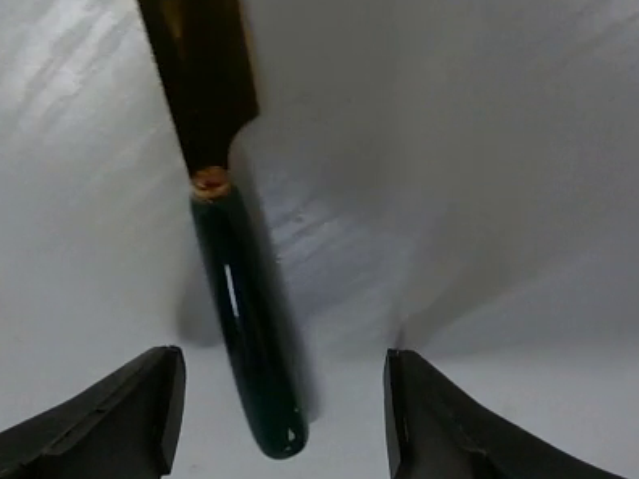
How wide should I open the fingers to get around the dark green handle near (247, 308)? 1.2 centimetres
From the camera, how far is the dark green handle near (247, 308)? 13.6 centimetres
